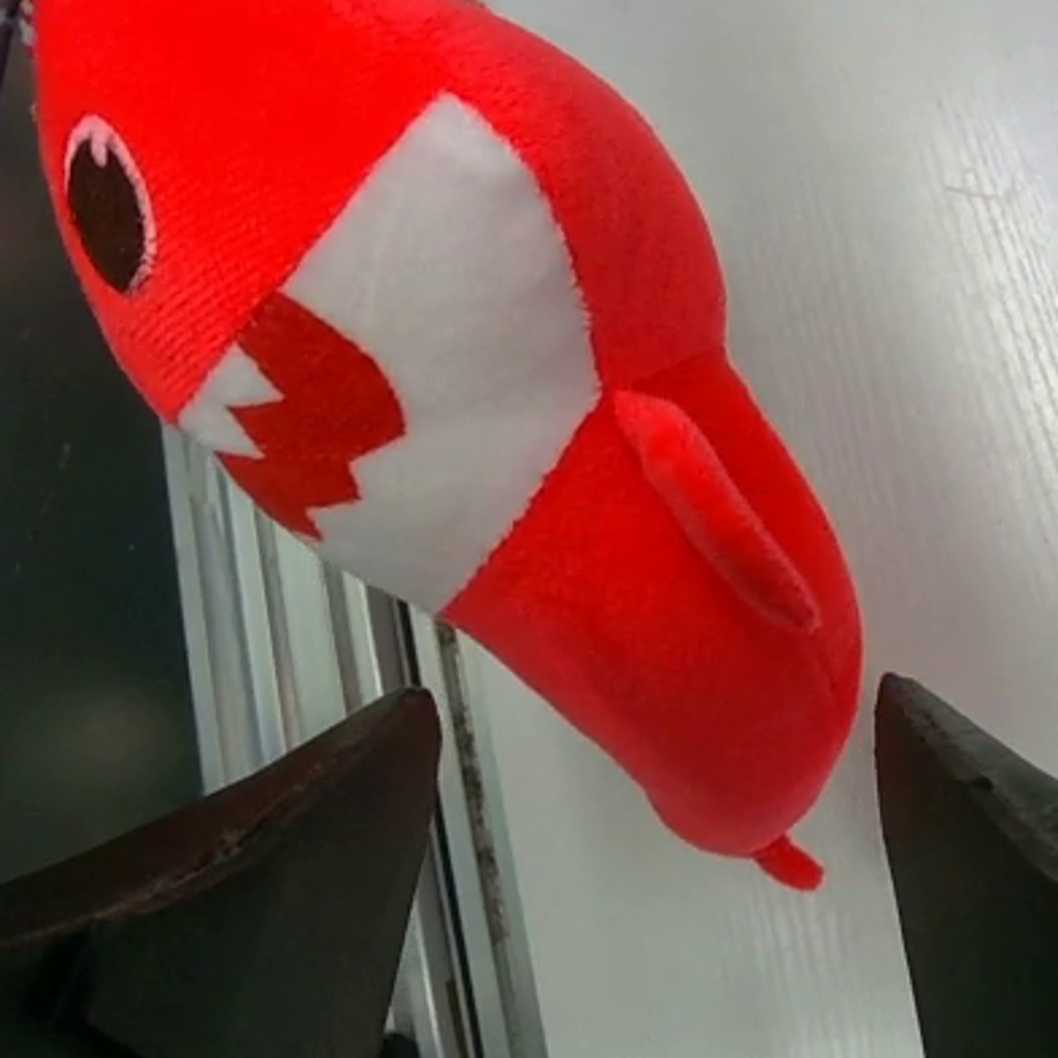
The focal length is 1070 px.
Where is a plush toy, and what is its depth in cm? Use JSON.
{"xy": [390, 252], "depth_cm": 14.4}
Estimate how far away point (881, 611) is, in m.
0.35
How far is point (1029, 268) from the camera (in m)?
0.35
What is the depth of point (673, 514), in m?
0.17
